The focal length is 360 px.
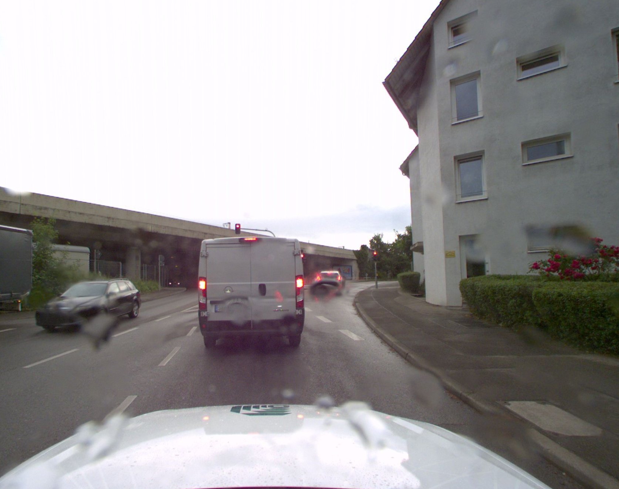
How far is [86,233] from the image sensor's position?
3021cm

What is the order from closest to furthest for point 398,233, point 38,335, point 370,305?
point 38,335 < point 370,305 < point 398,233

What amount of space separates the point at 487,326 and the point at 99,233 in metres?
32.7

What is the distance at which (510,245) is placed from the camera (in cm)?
1246

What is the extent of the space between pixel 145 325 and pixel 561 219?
42.3 ft

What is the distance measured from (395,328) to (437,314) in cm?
268

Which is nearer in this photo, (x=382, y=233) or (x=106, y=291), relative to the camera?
(x=106, y=291)

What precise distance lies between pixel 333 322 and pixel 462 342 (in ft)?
14.3

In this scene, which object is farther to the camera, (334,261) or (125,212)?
(334,261)

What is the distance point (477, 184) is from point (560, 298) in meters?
7.47

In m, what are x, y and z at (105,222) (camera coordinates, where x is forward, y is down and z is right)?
(29.36, -1.94, -18.01)

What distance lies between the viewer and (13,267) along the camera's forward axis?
34.9 ft

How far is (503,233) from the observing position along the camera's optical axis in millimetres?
12604

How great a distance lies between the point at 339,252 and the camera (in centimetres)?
6770

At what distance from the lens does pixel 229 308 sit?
6.66 metres

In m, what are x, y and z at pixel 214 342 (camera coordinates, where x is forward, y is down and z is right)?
(6.40, 1.81, -1.79)

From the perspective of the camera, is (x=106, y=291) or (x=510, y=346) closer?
(x=510, y=346)

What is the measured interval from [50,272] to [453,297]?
58.5 feet

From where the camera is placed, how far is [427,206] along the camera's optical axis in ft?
51.4

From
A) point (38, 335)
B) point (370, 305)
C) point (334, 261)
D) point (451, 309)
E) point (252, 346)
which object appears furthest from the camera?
point (334, 261)

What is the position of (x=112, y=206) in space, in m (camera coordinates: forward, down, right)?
(30.13, -3.41, -17.72)

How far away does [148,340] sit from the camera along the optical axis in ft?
25.4

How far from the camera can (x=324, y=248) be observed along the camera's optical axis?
6309 centimetres
